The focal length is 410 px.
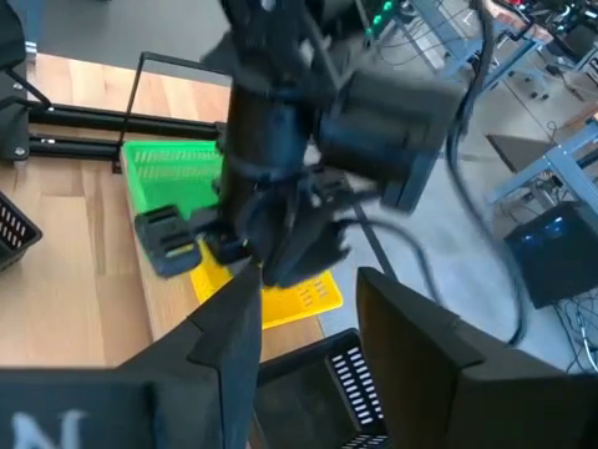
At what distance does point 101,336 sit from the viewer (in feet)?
1.301

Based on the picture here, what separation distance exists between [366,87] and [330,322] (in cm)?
151.8

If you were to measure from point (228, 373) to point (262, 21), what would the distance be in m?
0.205

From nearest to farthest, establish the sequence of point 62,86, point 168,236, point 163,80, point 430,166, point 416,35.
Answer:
1. point 430,166
2. point 168,236
3. point 62,86
4. point 163,80
5. point 416,35

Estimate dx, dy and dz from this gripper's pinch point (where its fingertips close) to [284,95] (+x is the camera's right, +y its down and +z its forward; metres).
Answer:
(-0.009, -0.094, 0.129)

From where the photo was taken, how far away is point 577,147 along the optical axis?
8.350 ft

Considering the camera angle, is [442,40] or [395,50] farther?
[395,50]

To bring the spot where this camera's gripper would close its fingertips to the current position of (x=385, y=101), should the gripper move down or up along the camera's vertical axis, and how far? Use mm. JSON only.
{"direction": "up", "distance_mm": 88}

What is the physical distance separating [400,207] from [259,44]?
128 millimetres

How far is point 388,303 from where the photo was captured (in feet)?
0.281

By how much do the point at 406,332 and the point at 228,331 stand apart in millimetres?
33

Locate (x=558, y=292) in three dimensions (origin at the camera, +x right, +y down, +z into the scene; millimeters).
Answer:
(1481, 389, 2447)

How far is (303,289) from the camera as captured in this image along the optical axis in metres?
0.456

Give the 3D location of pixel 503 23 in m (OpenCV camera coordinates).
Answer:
(1.329, -1.312, 2.731)

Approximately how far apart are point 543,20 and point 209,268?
3.382 m

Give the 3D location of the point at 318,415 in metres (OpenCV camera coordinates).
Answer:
(0.020, 0.202, 0.431)

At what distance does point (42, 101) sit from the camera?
0.470m

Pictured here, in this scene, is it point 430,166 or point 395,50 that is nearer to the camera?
point 430,166

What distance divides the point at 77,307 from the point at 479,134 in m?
3.722

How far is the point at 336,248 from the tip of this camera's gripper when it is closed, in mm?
186

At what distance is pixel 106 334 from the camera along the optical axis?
0.399 metres

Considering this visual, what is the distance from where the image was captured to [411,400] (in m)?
0.076

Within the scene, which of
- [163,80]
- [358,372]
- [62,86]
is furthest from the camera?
[163,80]

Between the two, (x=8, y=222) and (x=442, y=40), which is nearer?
(x=8, y=222)

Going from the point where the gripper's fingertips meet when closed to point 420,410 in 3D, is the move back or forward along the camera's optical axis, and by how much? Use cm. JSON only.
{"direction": "back", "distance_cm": 3.7}

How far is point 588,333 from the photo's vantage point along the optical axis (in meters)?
2.570

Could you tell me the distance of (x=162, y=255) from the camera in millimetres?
281
